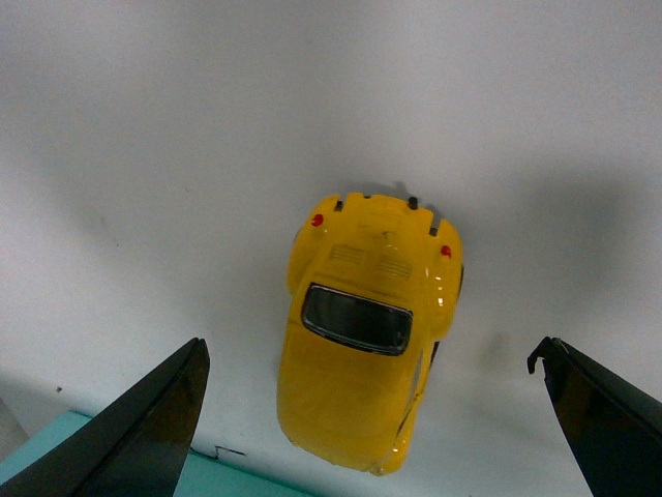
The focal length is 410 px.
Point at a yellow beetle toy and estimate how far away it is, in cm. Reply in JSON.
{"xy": [364, 353], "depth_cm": 9.5}
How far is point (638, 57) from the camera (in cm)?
8.3
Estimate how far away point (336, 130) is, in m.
0.110
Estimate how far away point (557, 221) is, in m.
0.103
